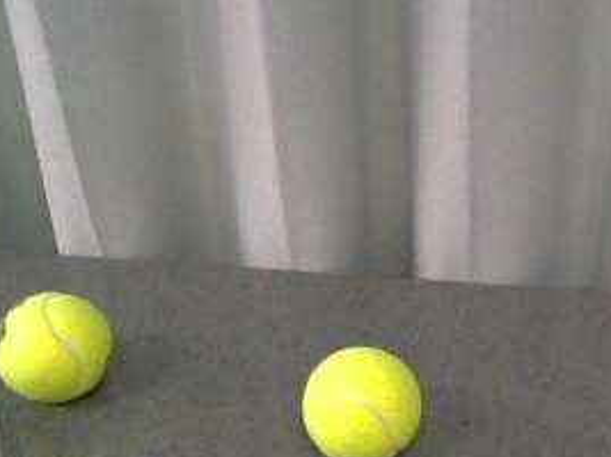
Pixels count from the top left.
Pixel x=99, y=225 is at a depth of seventy-seven centimetres.
Relative to the camera, pixel x=35, y=117 sits at a depth of seventy-three centimetres.
The distance from the camera to pixel x=159, y=298 is seventy-two centimetres.
A string stretched from pixel x=115, y=183 to pixel x=159, y=298 would measure ten centimetres.
The distance separating pixel x=99, y=225 and pixel x=35, y=117 is roughly ten centimetres.
Relative to the camera, pixel x=364, y=334 sits at a depth of sixty-five centimetres.
